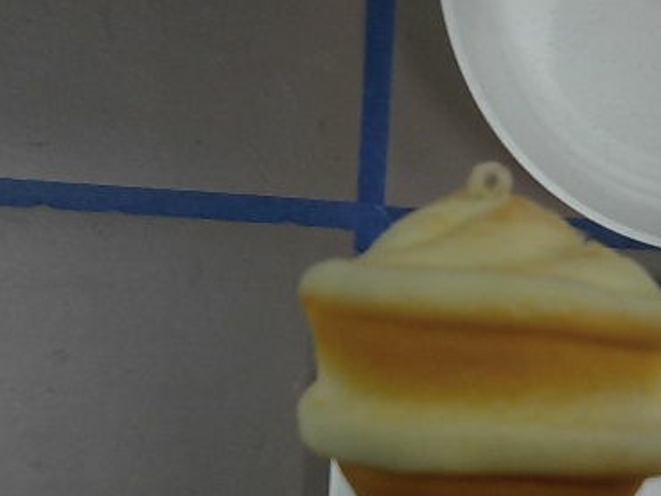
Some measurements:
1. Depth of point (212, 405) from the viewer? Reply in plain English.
The distance between the lens and point (212, 405) is 13 inches.
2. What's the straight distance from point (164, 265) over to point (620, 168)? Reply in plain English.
The Euclidean distance from point (164, 265) to point (620, 168) measures 7 inches.
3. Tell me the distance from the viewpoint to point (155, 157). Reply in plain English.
The depth of point (155, 157) is 12 inches.
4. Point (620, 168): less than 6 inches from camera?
no
